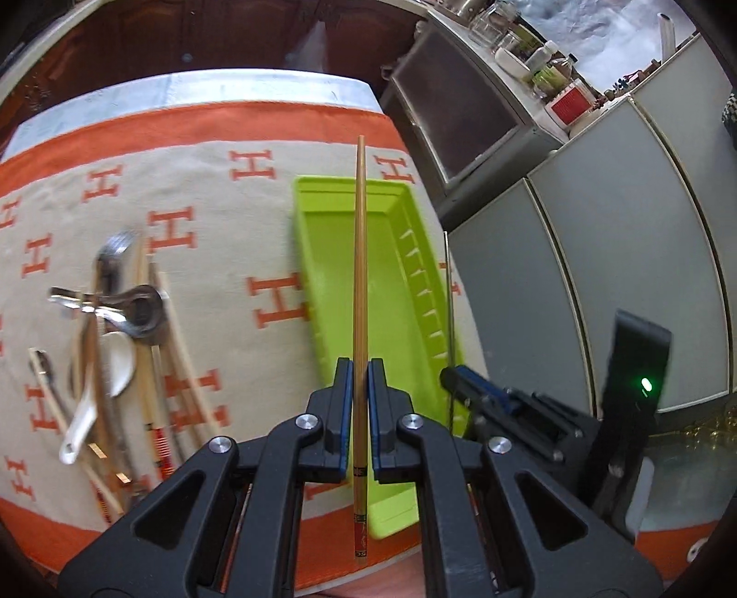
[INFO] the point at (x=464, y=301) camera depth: 31.5cm
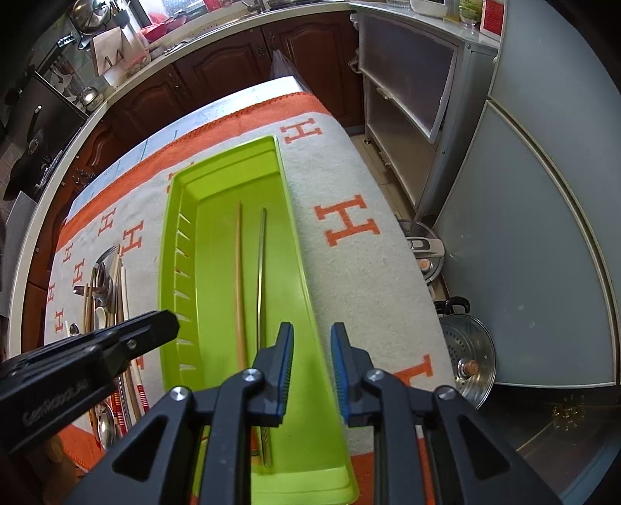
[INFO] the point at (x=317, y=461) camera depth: 13.6cm
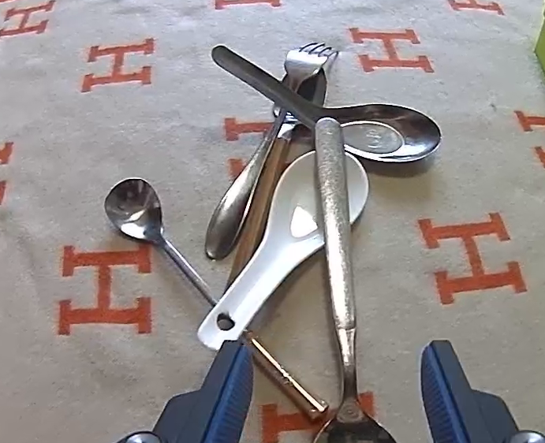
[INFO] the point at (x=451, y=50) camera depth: 29.7cm
